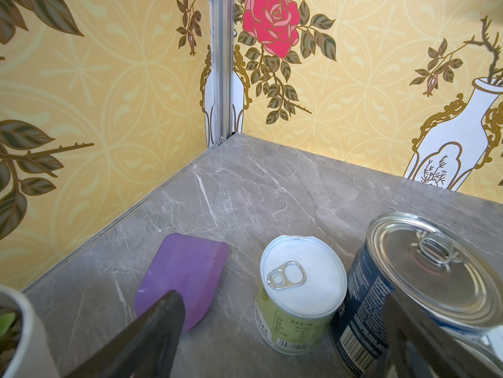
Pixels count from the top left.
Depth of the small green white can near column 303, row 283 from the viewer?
Approximately 6.9 inches
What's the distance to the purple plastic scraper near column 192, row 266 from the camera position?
Approximately 8.7 inches
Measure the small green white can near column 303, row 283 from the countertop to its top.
Approximately 2.4 inches
